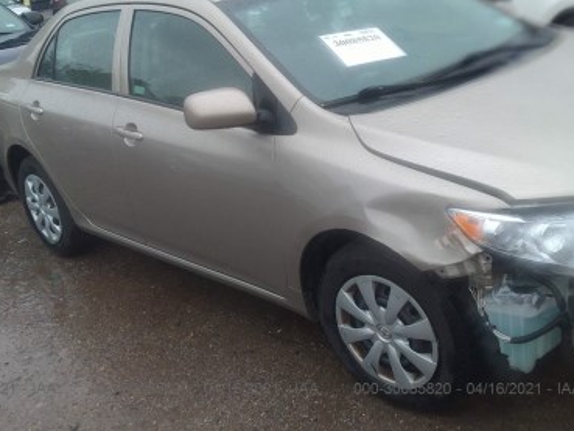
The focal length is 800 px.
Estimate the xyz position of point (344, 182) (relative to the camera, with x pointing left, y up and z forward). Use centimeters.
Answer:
(-20, 12, 280)

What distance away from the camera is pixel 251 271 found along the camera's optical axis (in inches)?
133

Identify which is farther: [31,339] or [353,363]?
[31,339]

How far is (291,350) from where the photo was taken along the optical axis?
356 cm

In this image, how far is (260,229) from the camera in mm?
3217

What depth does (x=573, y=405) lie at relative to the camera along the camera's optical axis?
2.86 m

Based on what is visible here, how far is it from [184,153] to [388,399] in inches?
52.9

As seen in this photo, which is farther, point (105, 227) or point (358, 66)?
point (105, 227)

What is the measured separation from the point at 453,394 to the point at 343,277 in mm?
566

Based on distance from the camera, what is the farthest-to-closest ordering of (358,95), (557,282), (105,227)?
(105,227)
(358,95)
(557,282)

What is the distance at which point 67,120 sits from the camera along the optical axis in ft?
13.9

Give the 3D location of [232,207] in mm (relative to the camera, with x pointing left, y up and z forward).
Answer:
(222, 33, 3311)

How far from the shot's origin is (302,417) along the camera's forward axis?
3.11 metres

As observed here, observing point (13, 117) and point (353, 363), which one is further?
point (13, 117)

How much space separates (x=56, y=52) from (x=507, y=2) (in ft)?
13.1

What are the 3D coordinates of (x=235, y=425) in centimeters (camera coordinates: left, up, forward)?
(20, -82, 316)

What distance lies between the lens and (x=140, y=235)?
13.3 feet

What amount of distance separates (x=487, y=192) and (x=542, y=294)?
0.37 metres

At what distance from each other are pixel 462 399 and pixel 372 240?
0.67 m

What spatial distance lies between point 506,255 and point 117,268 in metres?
2.92

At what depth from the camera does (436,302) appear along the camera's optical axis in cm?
261

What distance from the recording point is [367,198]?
2.72m

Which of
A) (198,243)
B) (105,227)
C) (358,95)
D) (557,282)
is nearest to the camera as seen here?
(557,282)
